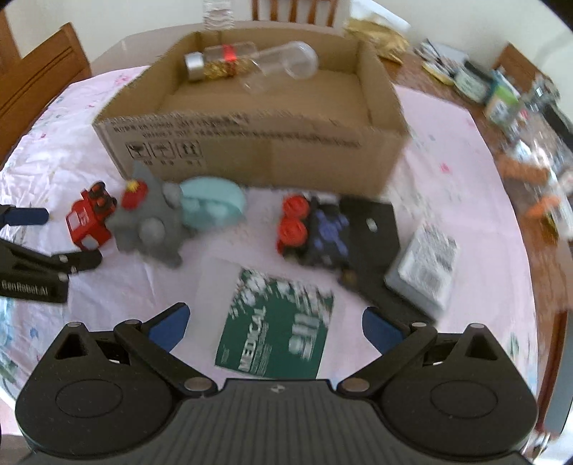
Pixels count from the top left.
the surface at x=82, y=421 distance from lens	1.4 inches.
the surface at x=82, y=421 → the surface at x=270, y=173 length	7.9 inches.
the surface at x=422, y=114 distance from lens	12.0 inches.
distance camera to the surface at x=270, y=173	8.1 inches.
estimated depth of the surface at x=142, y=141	7.2 inches.
